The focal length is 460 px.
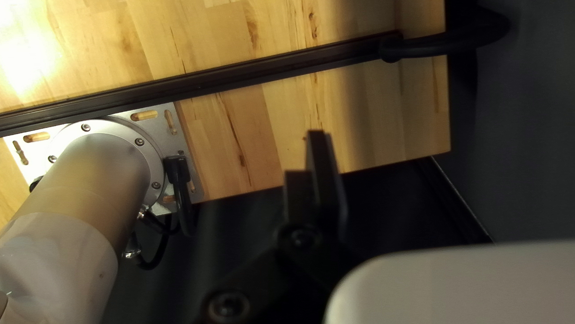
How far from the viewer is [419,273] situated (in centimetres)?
7.5

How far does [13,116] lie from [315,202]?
466 mm

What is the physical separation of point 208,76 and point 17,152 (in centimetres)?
22.7

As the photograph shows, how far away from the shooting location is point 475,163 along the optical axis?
0.64 meters

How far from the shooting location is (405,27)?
18.04 inches

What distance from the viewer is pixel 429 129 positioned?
51.6 cm

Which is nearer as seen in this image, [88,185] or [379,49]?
[88,185]

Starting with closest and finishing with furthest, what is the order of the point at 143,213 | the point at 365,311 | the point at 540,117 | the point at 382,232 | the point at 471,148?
the point at 365,311
the point at 540,117
the point at 143,213
the point at 471,148
the point at 382,232

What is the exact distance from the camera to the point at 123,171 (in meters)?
0.43

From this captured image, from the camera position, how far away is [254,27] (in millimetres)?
449

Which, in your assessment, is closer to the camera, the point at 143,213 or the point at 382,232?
the point at 143,213

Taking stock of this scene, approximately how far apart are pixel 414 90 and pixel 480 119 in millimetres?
155

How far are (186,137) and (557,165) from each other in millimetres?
371

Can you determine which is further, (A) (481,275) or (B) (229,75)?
(B) (229,75)

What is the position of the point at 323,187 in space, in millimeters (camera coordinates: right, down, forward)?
(9, 6, 115)

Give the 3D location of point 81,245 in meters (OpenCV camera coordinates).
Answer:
(-0.151, 0.062, 0.337)

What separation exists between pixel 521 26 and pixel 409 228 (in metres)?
0.36

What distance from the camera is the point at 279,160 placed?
0.52m

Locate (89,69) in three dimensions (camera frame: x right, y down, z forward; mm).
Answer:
(-199, -93, 458)

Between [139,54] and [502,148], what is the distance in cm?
42.3

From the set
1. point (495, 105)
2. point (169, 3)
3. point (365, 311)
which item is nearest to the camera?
point (365, 311)

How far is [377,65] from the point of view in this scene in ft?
1.56

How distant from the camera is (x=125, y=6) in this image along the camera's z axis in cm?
43.1
